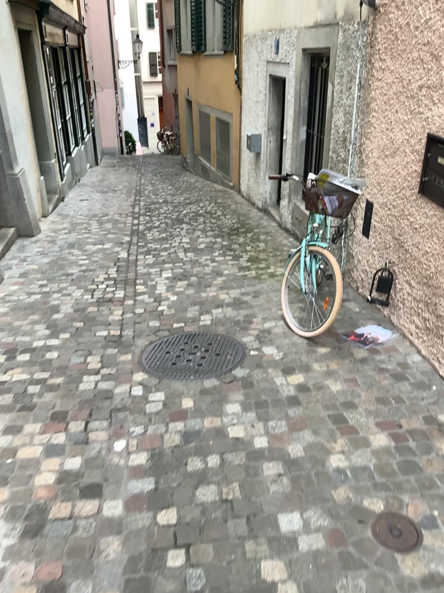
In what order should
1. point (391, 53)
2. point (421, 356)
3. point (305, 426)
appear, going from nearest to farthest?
1. point (305, 426)
2. point (421, 356)
3. point (391, 53)

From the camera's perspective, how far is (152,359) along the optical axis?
10.9 feet

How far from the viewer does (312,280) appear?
4.28 m

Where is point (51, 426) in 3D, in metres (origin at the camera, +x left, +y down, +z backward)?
(0.88, 0.70, -2.56)

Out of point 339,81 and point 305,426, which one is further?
point 339,81

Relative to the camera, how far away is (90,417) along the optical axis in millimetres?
2654

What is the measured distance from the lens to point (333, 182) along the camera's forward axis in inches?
131

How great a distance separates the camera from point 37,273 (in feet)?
16.0

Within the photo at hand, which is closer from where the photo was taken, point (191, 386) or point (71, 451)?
point (71, 451)

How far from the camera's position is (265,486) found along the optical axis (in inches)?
83.8

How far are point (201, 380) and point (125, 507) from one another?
1.06 metres

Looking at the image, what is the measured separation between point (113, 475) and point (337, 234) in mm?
3197

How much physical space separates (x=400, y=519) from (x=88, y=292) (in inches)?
129

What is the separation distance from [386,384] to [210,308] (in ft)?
5.44

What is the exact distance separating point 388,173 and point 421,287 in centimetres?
88

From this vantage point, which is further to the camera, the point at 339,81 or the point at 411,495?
the point at 339,81

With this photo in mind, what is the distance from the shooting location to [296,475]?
2186mm

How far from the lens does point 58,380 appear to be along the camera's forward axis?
3025 mm

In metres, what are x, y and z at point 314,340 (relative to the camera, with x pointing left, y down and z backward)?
(-0.64, 0.35, -3.39)

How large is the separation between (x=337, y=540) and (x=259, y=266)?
10.6ft

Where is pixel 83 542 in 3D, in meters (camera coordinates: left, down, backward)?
(0.53, 0.96, -1.89)

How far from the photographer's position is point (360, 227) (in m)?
4.04

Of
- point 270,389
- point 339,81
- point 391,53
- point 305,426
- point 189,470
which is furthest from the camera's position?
point 339,81
